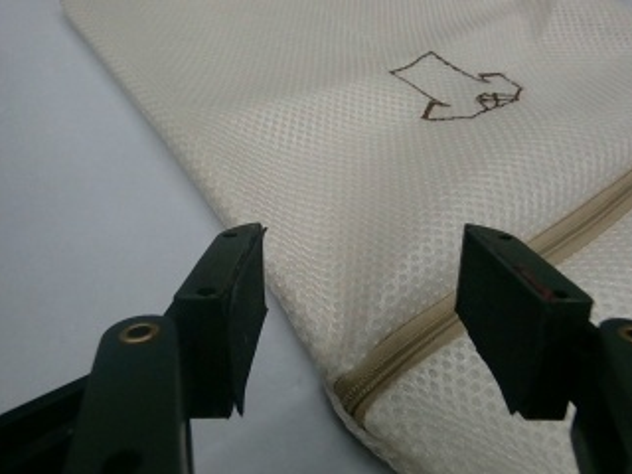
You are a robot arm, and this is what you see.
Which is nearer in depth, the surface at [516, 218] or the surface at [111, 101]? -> surface at [516, 218]
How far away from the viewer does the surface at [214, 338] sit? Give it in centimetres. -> 7.2
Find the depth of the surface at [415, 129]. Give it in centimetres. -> 20.0
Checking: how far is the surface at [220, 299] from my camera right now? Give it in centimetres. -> 7.1
